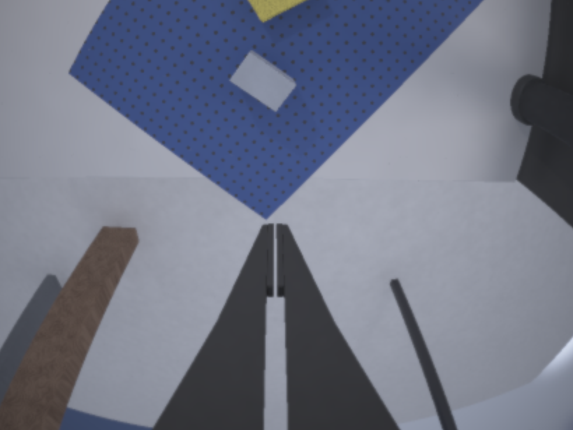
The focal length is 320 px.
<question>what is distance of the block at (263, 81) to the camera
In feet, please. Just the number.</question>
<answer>1.1</answer>
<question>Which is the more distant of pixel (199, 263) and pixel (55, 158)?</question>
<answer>pixel (199, 263)</answer>
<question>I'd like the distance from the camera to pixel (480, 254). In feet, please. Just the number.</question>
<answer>6.1</answer>
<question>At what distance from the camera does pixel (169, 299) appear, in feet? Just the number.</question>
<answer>6.2</answer>
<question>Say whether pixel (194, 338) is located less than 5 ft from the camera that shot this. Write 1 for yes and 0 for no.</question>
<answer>0</answer>
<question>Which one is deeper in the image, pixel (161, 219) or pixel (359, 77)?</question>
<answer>pixel (161, 219)</answer>
